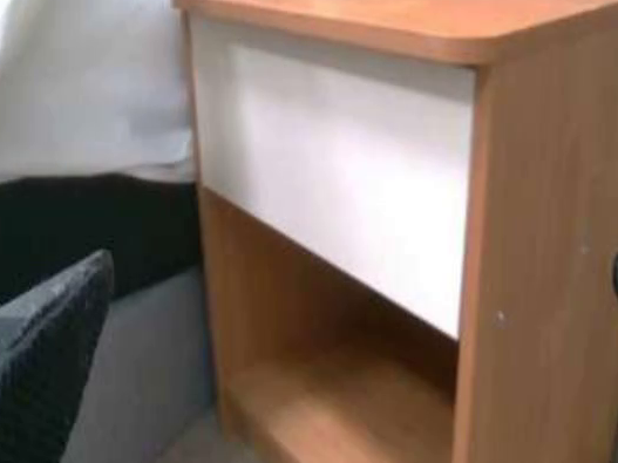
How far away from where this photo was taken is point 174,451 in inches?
30.52

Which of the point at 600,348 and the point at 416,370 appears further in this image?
the point at 416,370

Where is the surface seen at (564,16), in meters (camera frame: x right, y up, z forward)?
(0.174, 0.110, 0.392)

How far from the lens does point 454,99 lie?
37.9 cm

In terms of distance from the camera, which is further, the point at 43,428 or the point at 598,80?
the point at 598,80

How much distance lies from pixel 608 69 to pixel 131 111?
47.1cm

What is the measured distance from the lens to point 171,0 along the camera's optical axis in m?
0.618

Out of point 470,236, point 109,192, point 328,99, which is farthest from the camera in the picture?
point 109,192

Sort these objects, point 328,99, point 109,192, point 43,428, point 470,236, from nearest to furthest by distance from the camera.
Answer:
point 43,428
point 470,236
point 328,99
point 109,192

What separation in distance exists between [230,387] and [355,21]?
459mm

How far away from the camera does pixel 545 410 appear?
527 mm

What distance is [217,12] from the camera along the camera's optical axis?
55.5cm

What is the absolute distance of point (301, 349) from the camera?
821 millimetres

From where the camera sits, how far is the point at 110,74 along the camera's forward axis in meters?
0.615

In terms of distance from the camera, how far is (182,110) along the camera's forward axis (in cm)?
67.4

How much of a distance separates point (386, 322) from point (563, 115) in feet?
1.583

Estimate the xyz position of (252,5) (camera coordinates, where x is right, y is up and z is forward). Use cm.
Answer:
(-5.0, 15.0, 51.1)

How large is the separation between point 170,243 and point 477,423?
0.427 metres

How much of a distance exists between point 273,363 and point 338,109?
39.6 centimetres

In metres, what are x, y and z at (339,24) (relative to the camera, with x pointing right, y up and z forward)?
(0.023, 0.116, 0.431)

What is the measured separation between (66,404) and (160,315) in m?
0.653

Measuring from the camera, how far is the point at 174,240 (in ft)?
2.368

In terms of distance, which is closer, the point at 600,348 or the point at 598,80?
the point at 598,80
